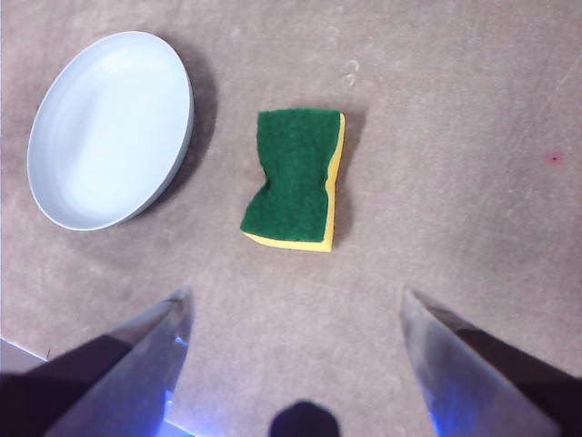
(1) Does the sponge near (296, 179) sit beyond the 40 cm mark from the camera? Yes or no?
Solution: no
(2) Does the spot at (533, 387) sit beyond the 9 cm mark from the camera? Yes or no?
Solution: no
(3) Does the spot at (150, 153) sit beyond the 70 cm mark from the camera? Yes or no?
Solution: no
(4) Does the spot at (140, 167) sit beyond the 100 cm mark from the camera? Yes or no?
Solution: no
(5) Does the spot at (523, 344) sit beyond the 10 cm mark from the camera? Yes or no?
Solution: yes
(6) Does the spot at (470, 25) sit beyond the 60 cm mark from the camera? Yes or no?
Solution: no
